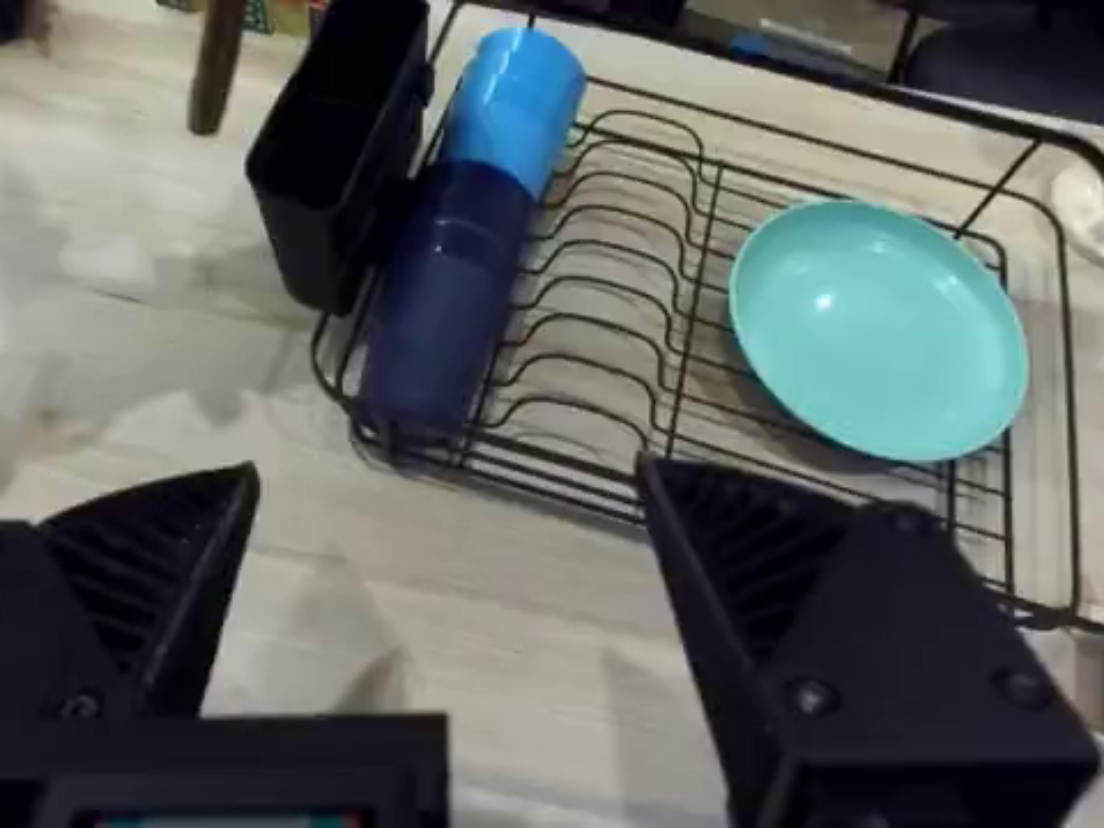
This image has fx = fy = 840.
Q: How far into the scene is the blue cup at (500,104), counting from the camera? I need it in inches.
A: 18.7 inches.
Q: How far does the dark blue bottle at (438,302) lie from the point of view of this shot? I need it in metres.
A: 0.422 metres.
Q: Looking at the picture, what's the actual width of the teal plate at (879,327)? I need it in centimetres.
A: 17.6 centimetres.
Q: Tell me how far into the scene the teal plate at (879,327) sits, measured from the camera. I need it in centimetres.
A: 51.3 centimetres.
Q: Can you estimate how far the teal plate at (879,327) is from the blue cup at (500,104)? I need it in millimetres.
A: 267 millimetres.
